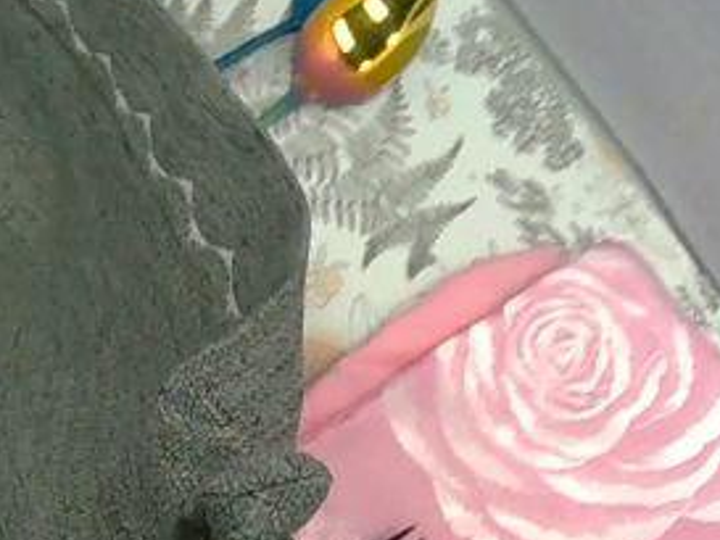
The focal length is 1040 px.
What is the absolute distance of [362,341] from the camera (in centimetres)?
39.5

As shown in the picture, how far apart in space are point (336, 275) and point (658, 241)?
0.15 meters

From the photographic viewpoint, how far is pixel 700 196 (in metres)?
0.48

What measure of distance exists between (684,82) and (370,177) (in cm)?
13.9

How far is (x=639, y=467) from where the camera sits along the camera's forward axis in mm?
392

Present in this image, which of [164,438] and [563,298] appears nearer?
[164,438]

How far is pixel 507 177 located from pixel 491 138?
0.02 metres

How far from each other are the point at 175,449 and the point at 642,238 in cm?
36.5

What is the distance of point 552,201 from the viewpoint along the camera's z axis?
17.83 inches

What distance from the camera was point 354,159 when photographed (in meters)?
0.43

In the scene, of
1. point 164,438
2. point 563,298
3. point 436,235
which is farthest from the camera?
point 436,235

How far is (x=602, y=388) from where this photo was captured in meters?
0.39

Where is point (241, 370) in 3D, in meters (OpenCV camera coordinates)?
(-0.016, 0.013, 0.137)

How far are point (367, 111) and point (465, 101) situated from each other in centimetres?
4.6

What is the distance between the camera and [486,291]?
16.02 inches

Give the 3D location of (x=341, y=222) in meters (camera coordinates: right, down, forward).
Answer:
(-0.008, -0.018, 0.413)

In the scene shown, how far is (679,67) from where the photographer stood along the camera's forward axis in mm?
456

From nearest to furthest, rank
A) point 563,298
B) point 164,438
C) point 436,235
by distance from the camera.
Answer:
point 164,438, point 563,298, point 436,235

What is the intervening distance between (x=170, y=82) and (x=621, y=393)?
0.26 m

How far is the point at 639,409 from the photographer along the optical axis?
39.5 centimetres

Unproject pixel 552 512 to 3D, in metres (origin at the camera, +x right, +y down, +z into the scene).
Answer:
(0.070, 0.089, 0.381)
